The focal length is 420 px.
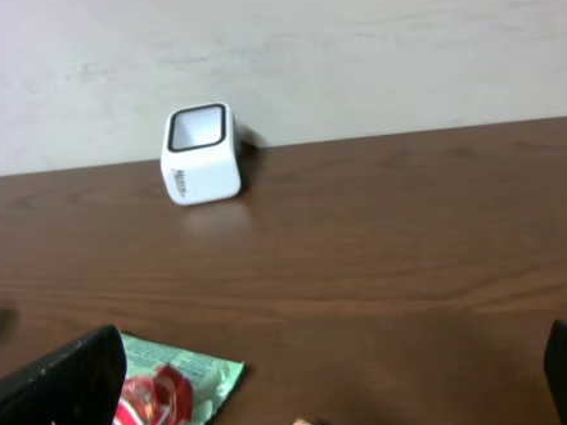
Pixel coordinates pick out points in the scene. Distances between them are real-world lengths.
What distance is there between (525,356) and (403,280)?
0.106 metres

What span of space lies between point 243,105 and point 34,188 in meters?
0.347

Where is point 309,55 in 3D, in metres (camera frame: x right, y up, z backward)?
(0.035, 0.206, -0.545)

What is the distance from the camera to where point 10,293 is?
445 millimetres

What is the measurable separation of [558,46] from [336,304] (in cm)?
43.7

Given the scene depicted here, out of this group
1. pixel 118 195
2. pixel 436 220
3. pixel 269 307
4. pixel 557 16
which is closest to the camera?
pixel 269 307

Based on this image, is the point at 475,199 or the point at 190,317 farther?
the point at 475,199

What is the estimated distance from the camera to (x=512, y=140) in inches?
19.10

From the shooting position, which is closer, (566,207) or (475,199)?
(566,207)

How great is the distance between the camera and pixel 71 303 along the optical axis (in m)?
0.407

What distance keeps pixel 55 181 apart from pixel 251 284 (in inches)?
18.05

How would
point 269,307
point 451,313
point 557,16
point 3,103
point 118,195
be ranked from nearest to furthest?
point 451,313
point 269,307
point 557,16
point 118,195
point 3,103

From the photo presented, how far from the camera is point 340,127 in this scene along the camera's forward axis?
588 millimetres

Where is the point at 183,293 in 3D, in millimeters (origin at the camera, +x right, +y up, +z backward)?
(-88, -72, -383)

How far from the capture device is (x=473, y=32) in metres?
0.490

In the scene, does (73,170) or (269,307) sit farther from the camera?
(73,170)

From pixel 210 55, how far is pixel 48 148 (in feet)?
1.058

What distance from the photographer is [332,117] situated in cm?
58.2

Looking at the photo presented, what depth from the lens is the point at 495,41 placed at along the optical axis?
19.30 inches

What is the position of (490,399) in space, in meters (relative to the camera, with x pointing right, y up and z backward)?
(0.122, -0.111, -0.232)

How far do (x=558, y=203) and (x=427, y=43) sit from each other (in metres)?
0.261

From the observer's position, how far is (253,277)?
1.239 ft

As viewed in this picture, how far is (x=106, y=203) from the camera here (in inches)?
22.66
